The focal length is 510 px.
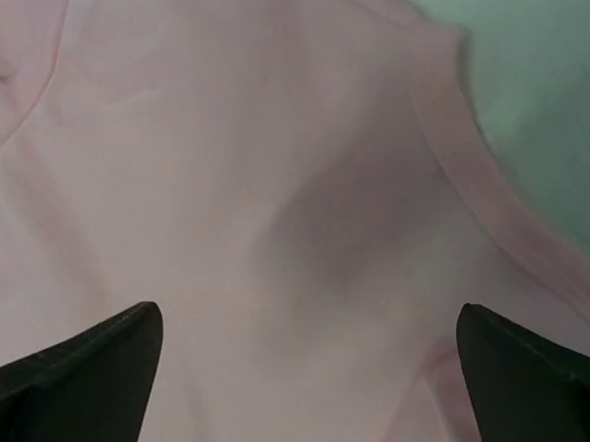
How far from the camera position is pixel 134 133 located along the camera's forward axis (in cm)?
20.5

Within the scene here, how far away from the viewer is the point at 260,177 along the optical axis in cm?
18.7

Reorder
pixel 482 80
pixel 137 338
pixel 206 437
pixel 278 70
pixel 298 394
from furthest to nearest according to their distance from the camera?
pixel 206 437
pixel 298 394
pixel 278 70
pixel 482 80
pixel 137 338

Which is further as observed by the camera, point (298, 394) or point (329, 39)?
point (298, 394)

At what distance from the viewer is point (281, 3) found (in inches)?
6.77

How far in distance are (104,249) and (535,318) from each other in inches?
6.83

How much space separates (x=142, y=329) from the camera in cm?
13.3

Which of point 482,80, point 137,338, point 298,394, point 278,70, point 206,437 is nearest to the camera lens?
point 137,338

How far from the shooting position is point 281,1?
17.2 centimetres

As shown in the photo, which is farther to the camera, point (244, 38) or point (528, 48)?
point (244, 38)

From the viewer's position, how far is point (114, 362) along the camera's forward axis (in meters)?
0.115

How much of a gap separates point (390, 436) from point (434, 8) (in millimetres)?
148

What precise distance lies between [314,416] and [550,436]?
0.123 m

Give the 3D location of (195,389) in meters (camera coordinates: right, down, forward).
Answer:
(-0.043, 0.073, 0.218)

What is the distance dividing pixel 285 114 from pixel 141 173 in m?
0.068

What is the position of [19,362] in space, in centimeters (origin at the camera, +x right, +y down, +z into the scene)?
(-5.3, 2.8, 9.8)

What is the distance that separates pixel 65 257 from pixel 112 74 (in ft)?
0.284

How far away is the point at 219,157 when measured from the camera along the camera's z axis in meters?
0.192

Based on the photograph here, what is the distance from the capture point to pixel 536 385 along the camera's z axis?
92mm

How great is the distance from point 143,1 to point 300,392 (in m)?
0.160

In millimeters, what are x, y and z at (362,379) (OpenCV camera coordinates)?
(25, 59, 185)

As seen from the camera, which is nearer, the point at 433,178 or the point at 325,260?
the point at 433,178

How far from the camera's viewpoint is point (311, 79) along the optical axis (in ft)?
0.566
